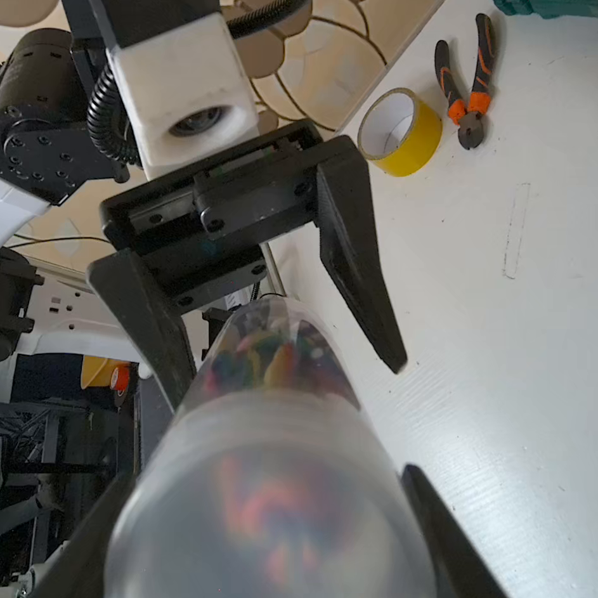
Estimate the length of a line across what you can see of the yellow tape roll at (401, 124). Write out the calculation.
True size ≈ 10.0 cm
Opposite edges: (368, 109), (431, 156)
Size in the image = √((431 − 368)² + (156 − 109)²) = 79 px
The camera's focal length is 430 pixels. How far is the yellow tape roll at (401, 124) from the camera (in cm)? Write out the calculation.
Distance = focal length × true size ÷ size in the image = 430 × 10.0 ÷ 79 = 54.4 cm
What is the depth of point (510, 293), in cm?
39.0
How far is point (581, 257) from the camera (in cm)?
35.3
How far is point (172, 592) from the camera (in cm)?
6.6
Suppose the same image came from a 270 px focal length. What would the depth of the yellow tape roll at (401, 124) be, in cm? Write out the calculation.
Distance = focal length × true size ÷ size in the image = 270 × 10.0 ÷ 79 = 34.2 cm
